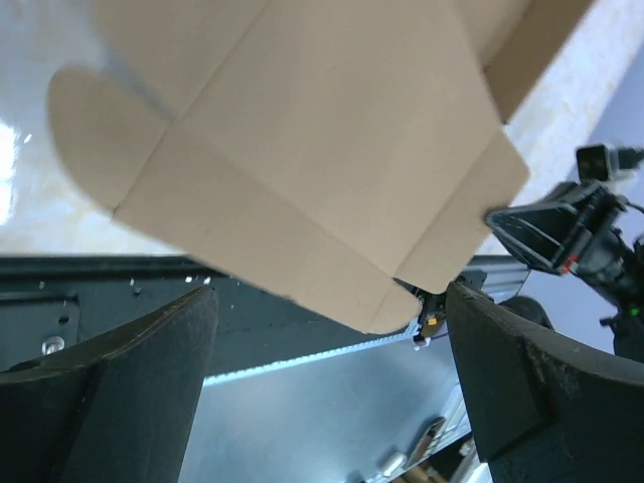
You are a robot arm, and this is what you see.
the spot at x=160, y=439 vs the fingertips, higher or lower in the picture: lower
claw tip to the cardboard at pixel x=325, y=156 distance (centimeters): 16
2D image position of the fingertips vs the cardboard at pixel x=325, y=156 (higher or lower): lower
